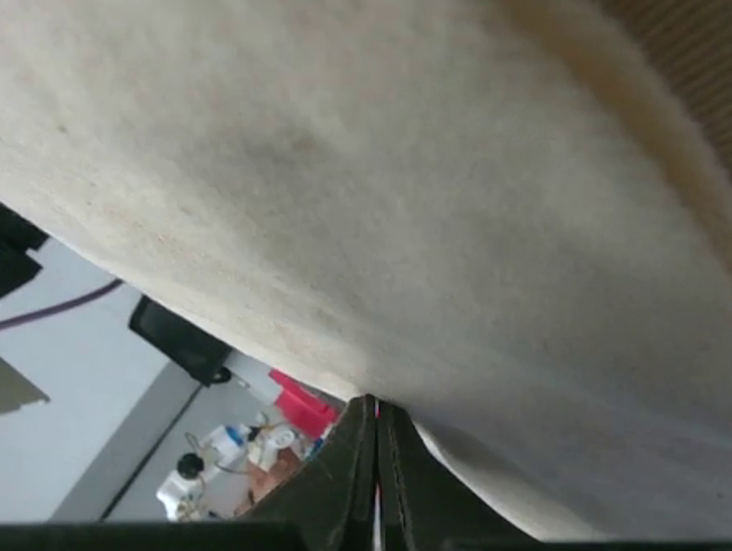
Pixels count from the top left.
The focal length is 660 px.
* **the surface at 75,473 camera depth:** 241.1cm
* **the surface at 135,338 depth value:** 257.2cm
* **sensor-to-surface at 494,481 distance:** 13.7cm
* **depth reading for the surface at 82,386:** 250.5cm
* **distance camera to the surface at 604,288:** 6.8cm
* **the surface at 417,515 depth:** 7.6cm
* **the surface at 416,222 depth (from camera):** 7.2cm
